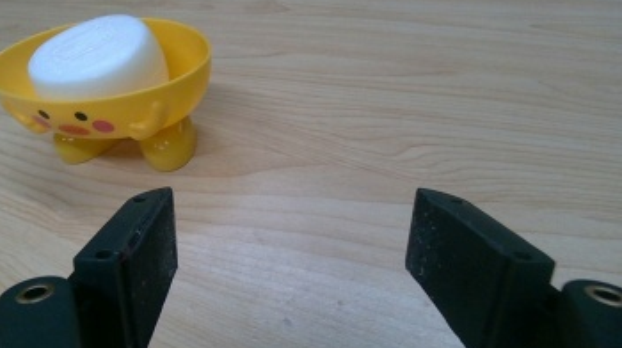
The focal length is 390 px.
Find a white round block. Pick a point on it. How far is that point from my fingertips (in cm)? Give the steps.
Where the fingertips would meet: pixel (291, 223), depth ≈ 11.2 cm
White round block: pixel (100, 61), depth ≈ 17.8 cm
Ahead = object depth - fingertip depth = 17.8 - 11.2 = 6.6 cm
Right of the fingertips ≈ -8.3 cm
Down from the fingertips ≈ -7.1 cm
Straight-line distance = sqrt(ahead^2 + right^2 + down^2) = sqrt(6.6^2 + (-8.3)^2 + (-7.1)^2) = 12.8 cm
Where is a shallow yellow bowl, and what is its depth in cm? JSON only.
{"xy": [143, 116], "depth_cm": 18.0}
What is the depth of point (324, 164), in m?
0.204
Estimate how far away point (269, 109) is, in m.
0.238
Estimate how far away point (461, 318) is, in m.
0.081
